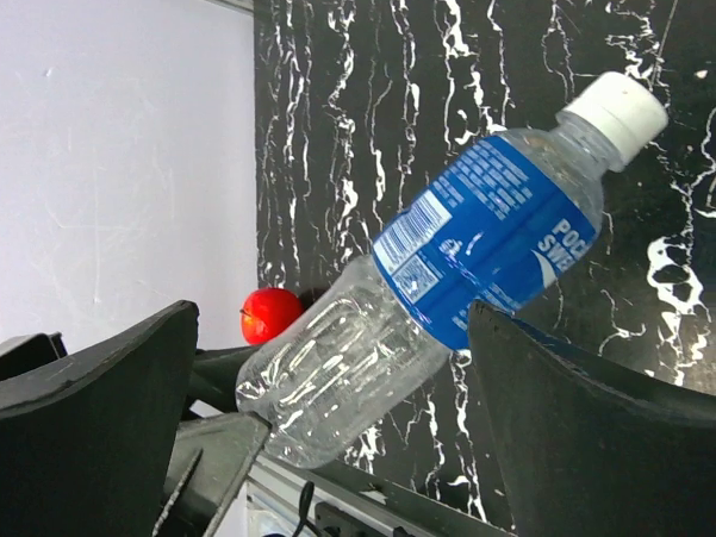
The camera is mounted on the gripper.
What displacement of the red apple at pixel (269, 311), in camera-frame left/right, up/down and forward/back, would make it coincide with the white cap at pixel (616, 105)? Right: 0.188 metres, up: 0.122 metres, back: 0.370 metres.
Is my hand over to the right of the bottle? Write 1 for yes and 0 for no. 0
Is the red apple a place that the bottle reaches by moving closer to the camera or farther from the camera? Farther.
